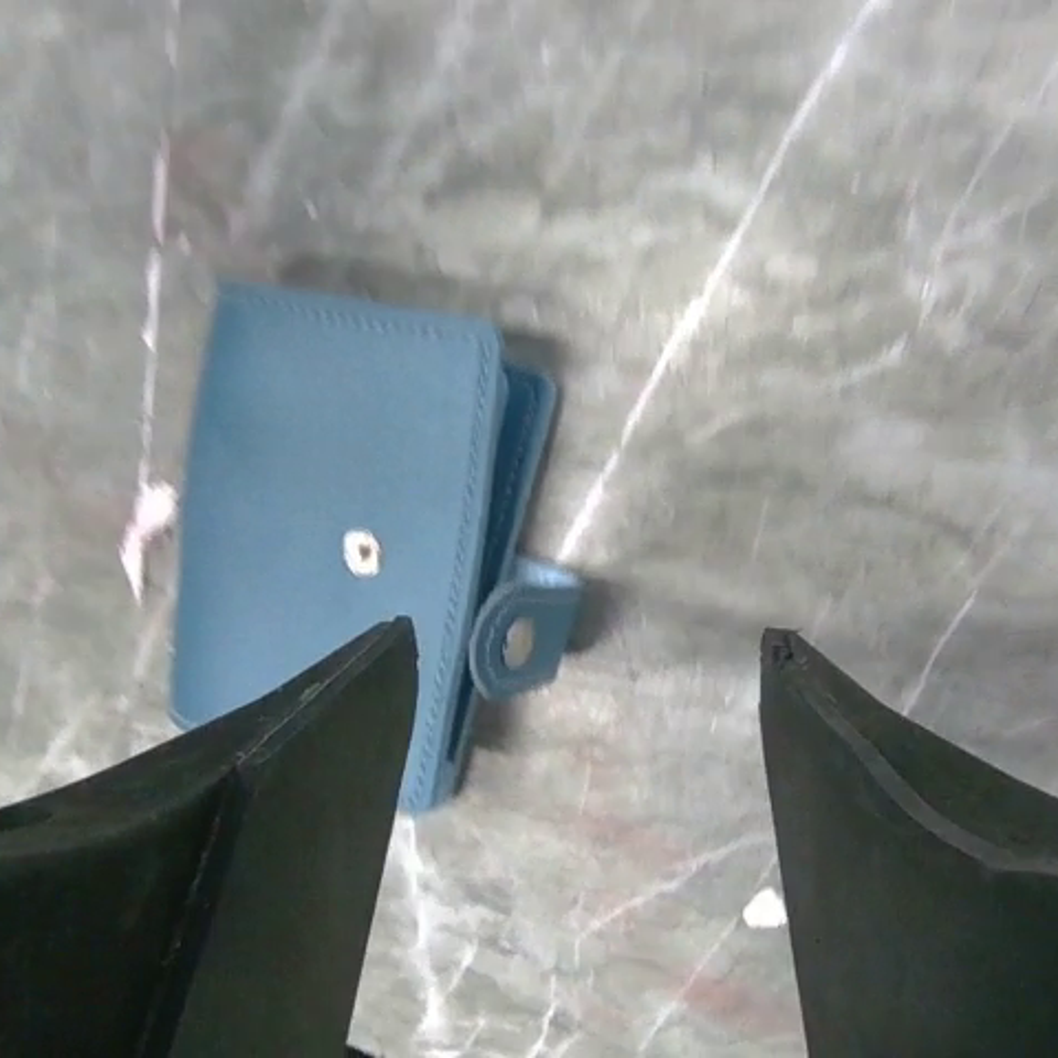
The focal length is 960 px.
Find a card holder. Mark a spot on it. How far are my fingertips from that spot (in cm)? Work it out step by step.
Where the fingertips would meet: pixel (582, 645), depth ≈ 14.9 cm
Card holder: pixel (371, 424), depth ≈ 19.7 cm
Forward = object depth − fingertip depth = 19.7 − 14.9 = 4.8 cm
Right of the fingertips ≈ -4.5 cm
Down from the fingertips ≈ -3.9 cm
Total distance = √(forward² + right² + down²) = √(4.8² + (-4.5)² + (-3.9)²) = 7.6 cm
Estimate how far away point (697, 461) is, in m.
0.197
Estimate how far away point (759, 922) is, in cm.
20.6
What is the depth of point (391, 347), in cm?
19.2
